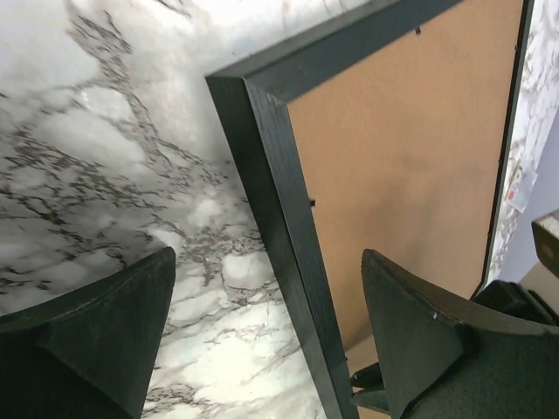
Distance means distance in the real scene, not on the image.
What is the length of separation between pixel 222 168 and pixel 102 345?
0.299ft

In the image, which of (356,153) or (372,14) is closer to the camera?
(372,14)

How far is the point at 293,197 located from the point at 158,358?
0.101m

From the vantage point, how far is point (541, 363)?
0.159 ft

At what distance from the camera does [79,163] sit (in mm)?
117

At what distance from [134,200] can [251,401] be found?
6.52 inches

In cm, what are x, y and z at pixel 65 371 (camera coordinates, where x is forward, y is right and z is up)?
(7.4, -4.8, -3.5)

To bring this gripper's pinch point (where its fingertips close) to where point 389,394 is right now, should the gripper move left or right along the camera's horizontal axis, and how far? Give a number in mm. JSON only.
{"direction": "right", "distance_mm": 42}

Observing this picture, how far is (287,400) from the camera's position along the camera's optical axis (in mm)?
262

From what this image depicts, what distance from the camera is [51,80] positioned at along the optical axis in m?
0.105

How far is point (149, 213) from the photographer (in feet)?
0.461

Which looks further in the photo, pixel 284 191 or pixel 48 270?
pixel 284 191

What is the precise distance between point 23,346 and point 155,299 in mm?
64

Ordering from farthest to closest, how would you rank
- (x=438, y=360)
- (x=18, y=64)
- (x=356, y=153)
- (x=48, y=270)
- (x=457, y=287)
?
1. (x=457, y=287)
2. (x=356, y=153)
3. (x=48, y=270)
4. (x=18, y=64)
5. (x=438, y=360)

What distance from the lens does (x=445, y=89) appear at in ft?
0.860

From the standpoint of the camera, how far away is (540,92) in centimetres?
52.0

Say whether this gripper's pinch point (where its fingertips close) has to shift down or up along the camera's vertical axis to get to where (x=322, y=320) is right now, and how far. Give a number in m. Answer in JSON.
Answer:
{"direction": "down", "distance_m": 0.047}

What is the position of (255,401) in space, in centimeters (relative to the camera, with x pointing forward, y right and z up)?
(23.2, -1.8, -12.8)

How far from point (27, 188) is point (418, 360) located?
0.127m

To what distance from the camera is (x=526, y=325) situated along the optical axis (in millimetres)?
69

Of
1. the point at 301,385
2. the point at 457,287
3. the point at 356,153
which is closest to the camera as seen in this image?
the point at 356,153

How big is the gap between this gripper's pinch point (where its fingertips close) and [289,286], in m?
0.058

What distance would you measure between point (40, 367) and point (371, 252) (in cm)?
11.0

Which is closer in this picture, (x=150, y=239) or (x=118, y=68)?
(x=118, y=68)

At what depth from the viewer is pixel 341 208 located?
20.9 cm

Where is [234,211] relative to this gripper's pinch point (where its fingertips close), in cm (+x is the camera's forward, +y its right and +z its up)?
(2.3, -1.7, 2.0)

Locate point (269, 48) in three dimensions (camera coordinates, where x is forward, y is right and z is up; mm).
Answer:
(154, -6, 75)
